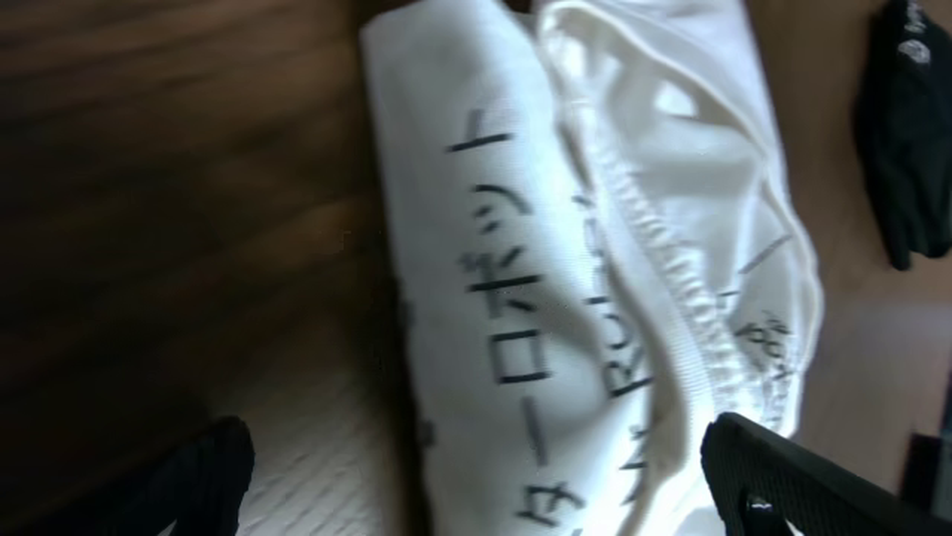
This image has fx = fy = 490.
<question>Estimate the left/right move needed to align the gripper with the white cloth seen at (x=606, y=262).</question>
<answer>Right by 3.0cm.</answer>
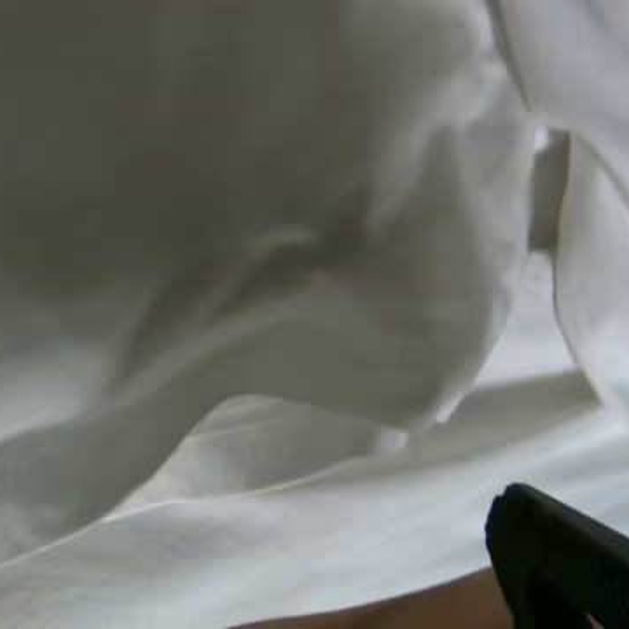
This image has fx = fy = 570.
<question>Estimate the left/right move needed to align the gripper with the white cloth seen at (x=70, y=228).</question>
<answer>Left by 3.2cm.</answer>
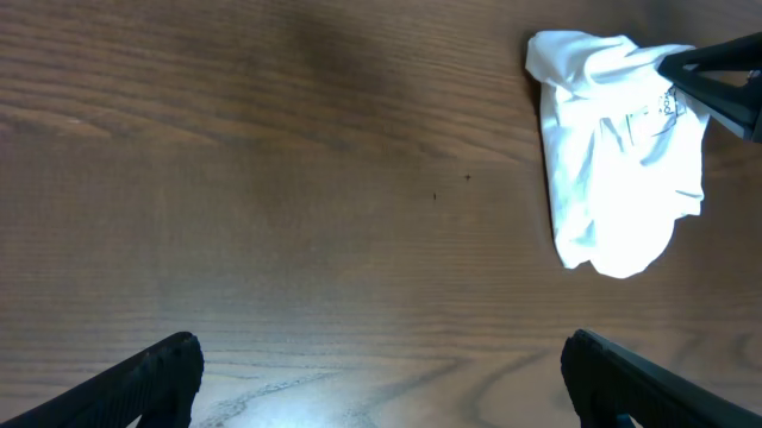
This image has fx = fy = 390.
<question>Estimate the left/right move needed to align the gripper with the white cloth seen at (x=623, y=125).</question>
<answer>Right by 21.4cm.</answer>
